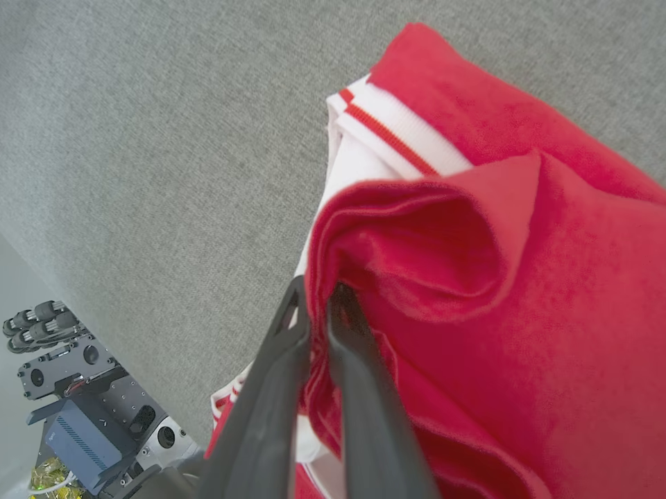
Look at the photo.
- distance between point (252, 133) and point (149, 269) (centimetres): 8.1
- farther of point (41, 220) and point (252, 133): point (41, 220)
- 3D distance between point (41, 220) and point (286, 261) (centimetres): 15.0
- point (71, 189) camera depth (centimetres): 16.7
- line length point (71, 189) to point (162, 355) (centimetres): 9.6
